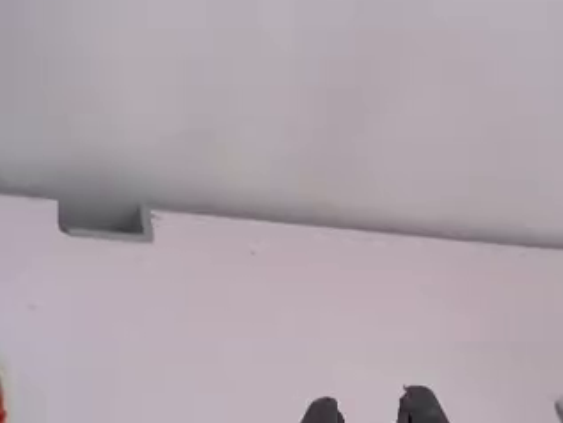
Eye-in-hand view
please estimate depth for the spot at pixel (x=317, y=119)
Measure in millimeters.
Approximately 537mm
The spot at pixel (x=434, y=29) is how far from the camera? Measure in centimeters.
Approximately 49.1cm
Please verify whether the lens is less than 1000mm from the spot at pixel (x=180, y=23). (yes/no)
Yes
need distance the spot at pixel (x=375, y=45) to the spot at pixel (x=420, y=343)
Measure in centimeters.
Approximately 24.8cm
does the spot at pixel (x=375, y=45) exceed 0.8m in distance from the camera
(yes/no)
No
